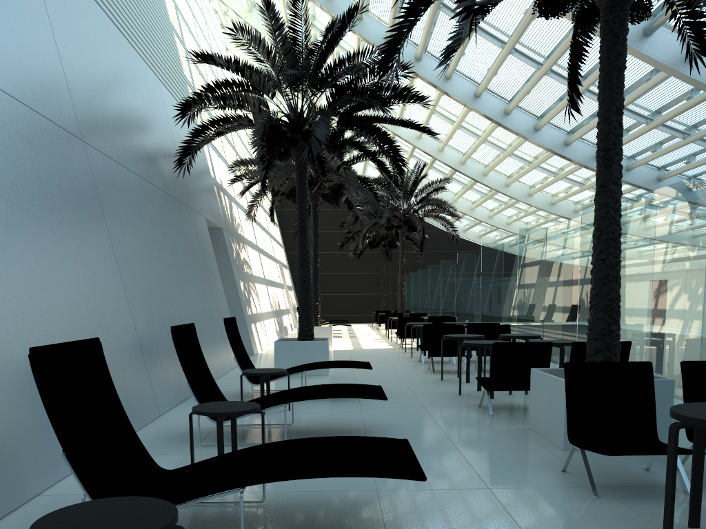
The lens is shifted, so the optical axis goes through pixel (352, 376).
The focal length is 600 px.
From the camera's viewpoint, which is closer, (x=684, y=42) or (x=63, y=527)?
(x=63, y=527)

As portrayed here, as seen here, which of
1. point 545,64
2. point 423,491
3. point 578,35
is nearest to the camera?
point 423,491

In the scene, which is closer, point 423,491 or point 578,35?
point 423,491

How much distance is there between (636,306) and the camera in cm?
761

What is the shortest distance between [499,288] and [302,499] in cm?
1066

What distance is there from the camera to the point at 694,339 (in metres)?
6.36

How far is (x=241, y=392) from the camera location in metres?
7.56

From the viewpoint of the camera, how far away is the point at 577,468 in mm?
4920

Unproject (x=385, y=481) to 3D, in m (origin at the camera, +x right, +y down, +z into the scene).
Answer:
(0.25, 0.80, 4.61)

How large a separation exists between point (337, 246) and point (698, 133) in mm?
21578

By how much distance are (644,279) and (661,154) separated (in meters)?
10.00

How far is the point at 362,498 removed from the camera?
421 cm

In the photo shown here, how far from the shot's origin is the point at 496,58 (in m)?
14.4

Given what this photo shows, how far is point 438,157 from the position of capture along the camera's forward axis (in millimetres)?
22771

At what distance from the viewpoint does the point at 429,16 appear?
14.1 metres

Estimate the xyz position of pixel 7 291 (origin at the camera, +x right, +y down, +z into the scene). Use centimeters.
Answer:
(-261, -64, 455)

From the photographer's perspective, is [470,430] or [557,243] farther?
[557,243]

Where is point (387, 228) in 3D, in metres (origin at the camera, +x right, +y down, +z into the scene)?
(1.41, -6.01, 24.40)

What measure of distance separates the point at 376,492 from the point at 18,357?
112 inches

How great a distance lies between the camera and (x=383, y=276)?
32.7 m

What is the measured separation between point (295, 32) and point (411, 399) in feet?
21.4

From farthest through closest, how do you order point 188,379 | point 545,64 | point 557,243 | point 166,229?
point 545,64 → point 557,243 → point 166,229 → point 188,379

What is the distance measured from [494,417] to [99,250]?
4.84m
